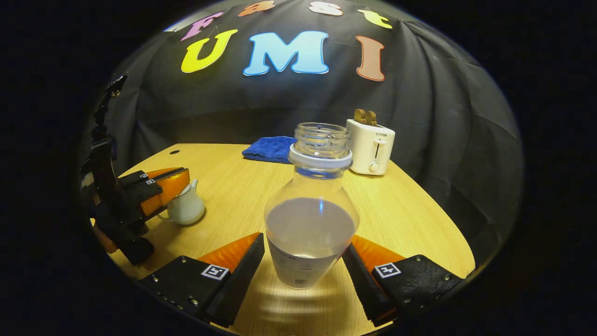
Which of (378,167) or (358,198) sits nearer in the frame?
(358,198)

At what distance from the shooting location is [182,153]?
488 millimetres

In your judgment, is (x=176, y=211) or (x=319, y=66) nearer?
(x=176, y=211)

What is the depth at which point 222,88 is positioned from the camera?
0.464 metres

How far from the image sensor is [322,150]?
7.3cm

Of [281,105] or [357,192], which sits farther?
[281,105]

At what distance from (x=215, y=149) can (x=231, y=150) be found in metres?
0.086

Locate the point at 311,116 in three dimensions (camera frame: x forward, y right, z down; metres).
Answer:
(0.524, 0.042, -0.237)

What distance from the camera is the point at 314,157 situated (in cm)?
7.4

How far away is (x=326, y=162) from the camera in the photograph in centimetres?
7.3

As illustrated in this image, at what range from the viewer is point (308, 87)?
18.41 inches

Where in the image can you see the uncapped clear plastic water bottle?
(310, 205)

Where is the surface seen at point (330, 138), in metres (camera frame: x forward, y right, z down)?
(0.071, 0.015, -0.019)

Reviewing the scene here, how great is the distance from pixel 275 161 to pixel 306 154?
38.9cm

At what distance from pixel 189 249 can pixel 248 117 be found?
0.541 m

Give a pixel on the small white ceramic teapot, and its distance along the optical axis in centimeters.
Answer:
[185, 206], 18.9 centimeters

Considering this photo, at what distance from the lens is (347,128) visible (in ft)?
1.567

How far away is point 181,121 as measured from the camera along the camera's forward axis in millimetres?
522

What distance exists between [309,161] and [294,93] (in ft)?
1.707
